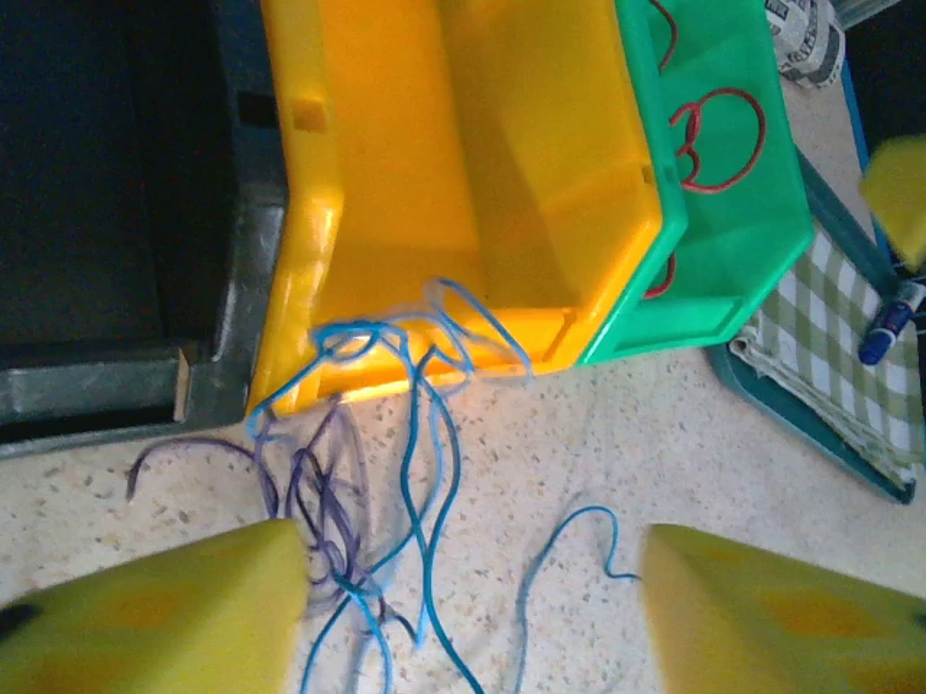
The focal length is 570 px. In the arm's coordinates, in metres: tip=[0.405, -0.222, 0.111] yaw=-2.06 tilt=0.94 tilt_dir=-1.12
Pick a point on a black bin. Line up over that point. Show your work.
Black bin: pixel (116, 188)
Where the gripper would land: (267, 520)
Error right in the image ~ -0.052 m
Error up in the image ~ 0.090 m
Image right, in the arm's axes = (cos(yaw), sin(yaw)) = (cos(-2.06), sin(-2.06)) = (-0.470, -0.883)
Image up, in the arm's axes = (-sin(yaw), cos(yaw)) = (0.883, -0.470)
Move = error right * image right + error up * image up = -0.052 * (-0.470, -0.883) + 0.090 * (0.883, -0.470) = (0.104, 0.004) m
Goal = tip + move = (0.405, -0.222) + (0.104, 0.004) = (0.509, -0.218) m
Distance to move = sqrt(0.104**2 + 0.004**2) = 0.104 m
Lined up before the move (within 0.02 m)? 0.104 >= 0.02, so no
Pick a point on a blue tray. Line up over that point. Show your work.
Blue tray: pixel (810, 420)
Where the gripper would land: (267, 520)
Error right in the image ~ 0.361 m
Error up in the image ~ 0.053 m
Image right, in the arm's axes = (cos(yaw), sin(yaw)) = (cos(-2.06), sin(-2.06)) = (-0.470, -0.883)
Image up, in the arm's axes = (-sin(yaw), cos(yaw)) = (0.883, -0.470)
Move = error right * image right + error up * image up = 0.361 * (-0.470, -0.883) + 0.053 * (0.883, -0.470) = (-0.123, -0.344) m
Goal = tip + move = (0.405, -0.222) + (-0.123, -0.344) = (0.282, -0.566) m
Distance to move = sqrt((-0.123)**2 + (-0.344)**2) = 0.365 m
Lined up before the move (within 0.02 m)? 0.365 >= 0.02, so no
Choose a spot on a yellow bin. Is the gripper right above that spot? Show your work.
Yellow bin: pixel (463, 159)
Where the gripper would land: (267, 520)
Error right in the image ~ 0.067 m
Error up in the image ~ 0.142 m
Image right, in the arm's axes = (cos(yaw), sin(yaw)) = (cos(-2.06), sin(-2.06)) = (-0.470, -0.883)
Image up, in the arm's axes = (-sin(yaw), cos(yaw)) = (0.883, -0.470)
Move = error right * image right + error up * image up = 0.067 * (-0.470, -0.883) + 0.142 * (0.883, -0.470) = (0.094, -0.126) m
Goal = tip + move = (0.405, -0.222) + (0.094, -0.126) = (0.499, -0.348) m
Distance to move = sqrt(0.094**2 + (-0.126)**2) = 0.157 m
Lined up (within 0.02 m)? 0.157 >= 0.02, so no
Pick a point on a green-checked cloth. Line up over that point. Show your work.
Green-checked cloth: pixel (825, 311)
Where the gripper would land: (267, 520)
Error right in the image ~ 0.405 m
Error up in the image ~ 0.139 m
Image right, in the arm's axes = (cos(yaw), sin(yaw)) = (cos(-2.06), sin(-2.06)) = (-0.470, -0.883)
Image up, in the arm's axes = (-sin(yaw), cos(yaw)) = (0.883, -0.470)
Move = error right * image right + error up * image up = 0.405 * (-0.470, -0.883) + 0.139 * (0.883, -0.470) = (-0.068, -0.423) m
Goal = tip + move = (0.405, -0.222) + (-0.068, -0.423) = (0.337, -0.645) m
Distance to move = sqrt((-0.068)**2 + (-0.423)**2) = 0.428 m
Lined up before the move (within 0.02 m)? 0.428 >= 0.02, so no
